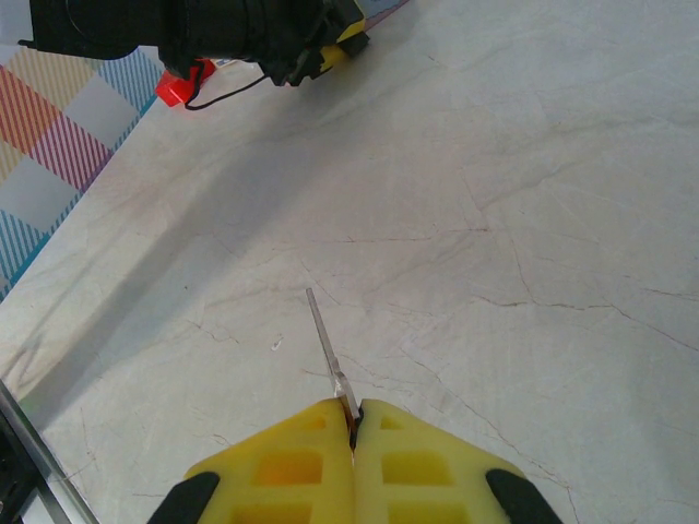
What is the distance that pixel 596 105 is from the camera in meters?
0.268

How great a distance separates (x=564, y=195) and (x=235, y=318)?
0.806ft

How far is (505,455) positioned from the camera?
0.197 metres

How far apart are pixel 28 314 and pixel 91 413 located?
0.249 m

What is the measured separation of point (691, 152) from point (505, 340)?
0.140 m

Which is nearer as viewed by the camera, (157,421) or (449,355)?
(449,355)

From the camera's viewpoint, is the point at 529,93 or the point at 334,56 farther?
the point at 334,56

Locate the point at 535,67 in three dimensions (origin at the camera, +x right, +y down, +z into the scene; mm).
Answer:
(140, -144, 311)

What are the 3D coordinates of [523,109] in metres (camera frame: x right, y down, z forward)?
(0.125, -0.107, 0.296)

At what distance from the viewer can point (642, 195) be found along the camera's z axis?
0.739ft

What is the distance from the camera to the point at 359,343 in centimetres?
26.8

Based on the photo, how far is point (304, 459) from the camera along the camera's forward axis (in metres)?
0.071

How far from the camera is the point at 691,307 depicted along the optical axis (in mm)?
190

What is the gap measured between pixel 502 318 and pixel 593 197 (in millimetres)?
86

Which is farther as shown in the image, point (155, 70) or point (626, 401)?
point (155, 70)

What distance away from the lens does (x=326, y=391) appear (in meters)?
0.263

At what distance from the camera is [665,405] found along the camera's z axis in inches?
6.96
